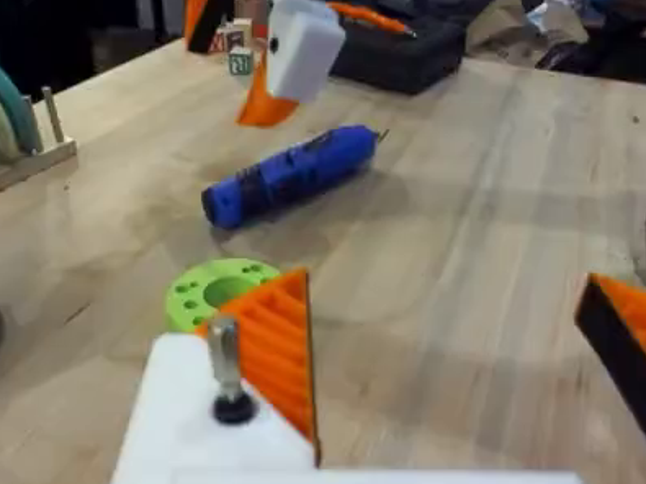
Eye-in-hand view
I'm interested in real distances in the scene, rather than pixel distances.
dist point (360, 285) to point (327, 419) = 13.2 cm
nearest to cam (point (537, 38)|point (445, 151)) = point (445, 151)
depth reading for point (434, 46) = 80.6 cm
